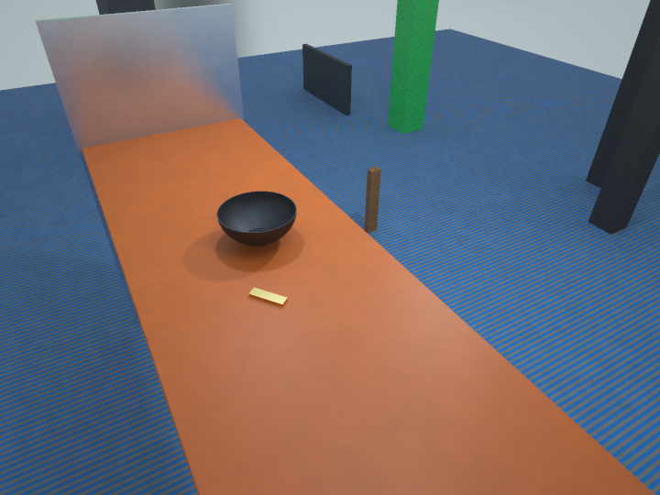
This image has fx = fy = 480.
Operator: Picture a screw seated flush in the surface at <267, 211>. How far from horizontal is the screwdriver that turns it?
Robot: About 41 degrees.
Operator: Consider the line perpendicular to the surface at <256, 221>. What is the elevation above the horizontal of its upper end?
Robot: About 53 degrees.
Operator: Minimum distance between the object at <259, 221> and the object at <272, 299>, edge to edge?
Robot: About 10.8cm.
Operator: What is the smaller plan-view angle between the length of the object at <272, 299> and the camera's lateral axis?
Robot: About 24 degrees.
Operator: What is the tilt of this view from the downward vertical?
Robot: About 54 degrees.
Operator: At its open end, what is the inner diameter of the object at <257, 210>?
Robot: About 17.0cm.
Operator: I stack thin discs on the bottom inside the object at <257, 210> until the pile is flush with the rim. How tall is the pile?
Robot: About 7.0cm.
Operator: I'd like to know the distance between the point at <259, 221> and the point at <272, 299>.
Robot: About 27.0cm.
